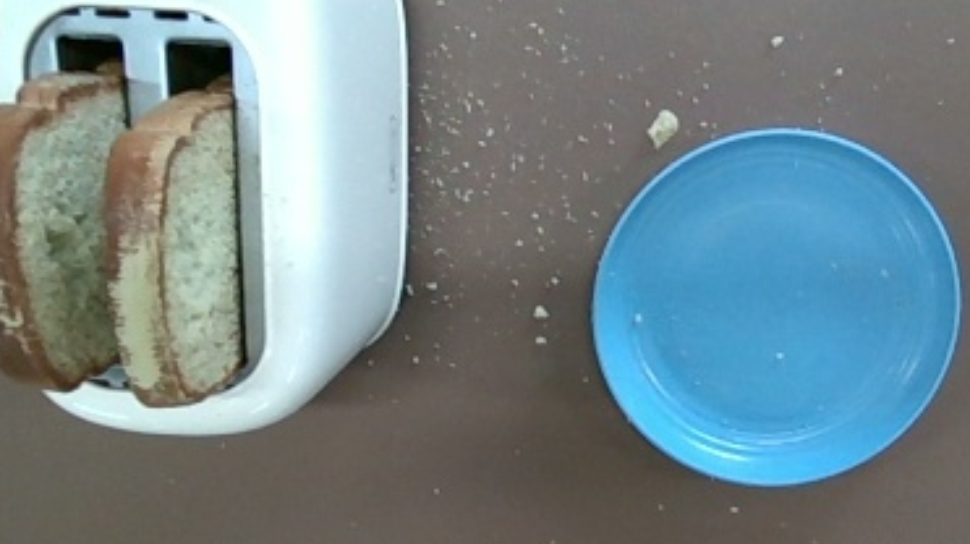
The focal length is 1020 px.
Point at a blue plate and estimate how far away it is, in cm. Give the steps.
Location: (780, 294)
Edge pixels: (594, 308), (958, 308)
Span in pixels = 958 - 594 = 364 px
Real span: about 19.6 cm
Depth = focal length * real span / span in pixels = 1020 * 19.6 / 364 = 54.9 cm
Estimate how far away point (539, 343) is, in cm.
57.3
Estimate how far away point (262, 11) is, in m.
0.38
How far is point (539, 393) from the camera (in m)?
0.58
